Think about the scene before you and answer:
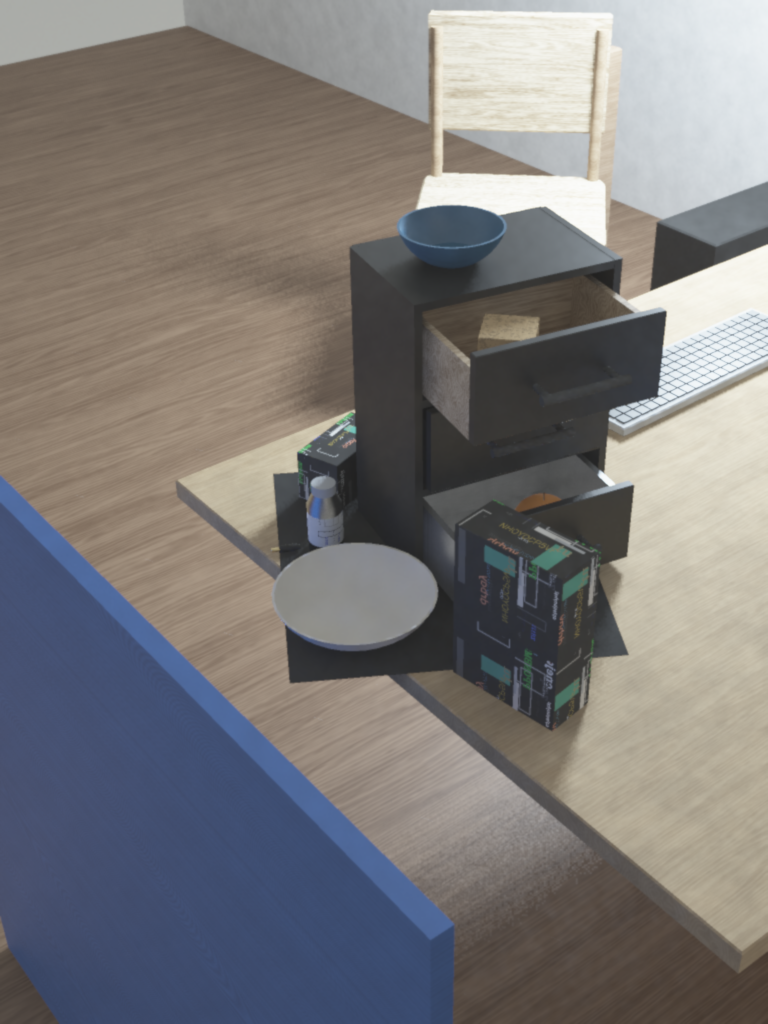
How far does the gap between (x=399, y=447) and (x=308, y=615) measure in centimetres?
22.5

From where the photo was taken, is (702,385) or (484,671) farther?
(702,385)

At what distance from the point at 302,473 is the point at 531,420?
43.0 cm

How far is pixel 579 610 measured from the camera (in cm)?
144.2

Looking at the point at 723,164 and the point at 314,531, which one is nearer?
the point at 314,531

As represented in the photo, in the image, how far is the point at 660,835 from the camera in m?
1.384

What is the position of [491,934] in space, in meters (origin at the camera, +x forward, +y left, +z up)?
(2.151, -0.163, -0.642)

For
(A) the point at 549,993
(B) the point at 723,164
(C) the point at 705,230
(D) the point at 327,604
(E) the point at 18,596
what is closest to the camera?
(E) the point at 18,596

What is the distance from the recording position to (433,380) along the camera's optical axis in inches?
61.55

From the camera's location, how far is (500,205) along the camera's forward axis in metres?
3.311

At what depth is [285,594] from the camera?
166.7 centimetres

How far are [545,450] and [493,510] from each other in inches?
8.96

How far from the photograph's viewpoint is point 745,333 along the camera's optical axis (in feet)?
7.257

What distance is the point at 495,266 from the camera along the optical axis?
1595mm

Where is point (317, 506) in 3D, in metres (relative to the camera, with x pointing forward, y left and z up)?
(1.734, 0.082, 0.007)

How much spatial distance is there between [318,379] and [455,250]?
2051mm

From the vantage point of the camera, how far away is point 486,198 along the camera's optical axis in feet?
10.984
